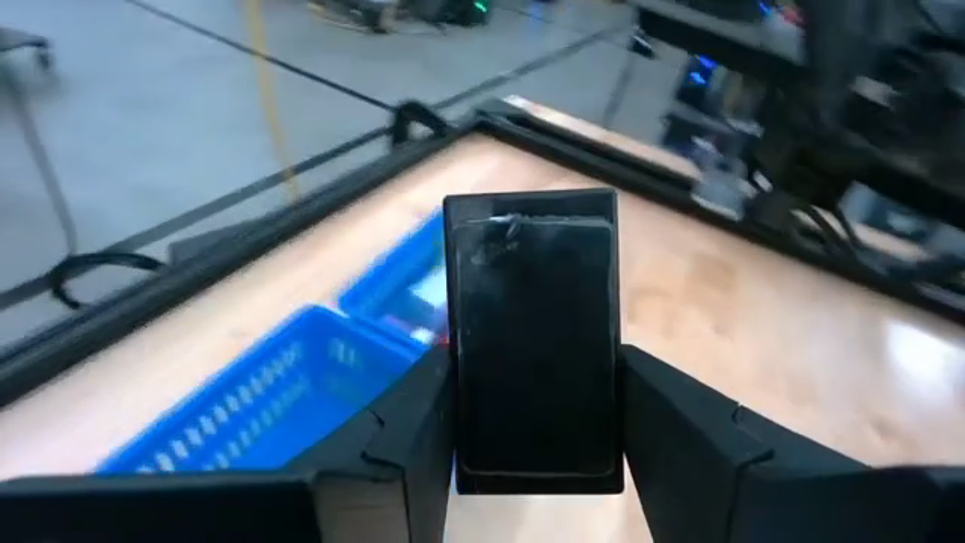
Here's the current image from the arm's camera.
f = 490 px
Looking at the flat dark grey rectangular block located at (537, 340), how wide is it?
3.3 centimetres
How long is the flat dark grey rectangular block located at (537, 340) in actual size?
6.0 centimetres
please estimate depth for the flat dark grey rectangular block located at (537, 340)
9.6 centimetres
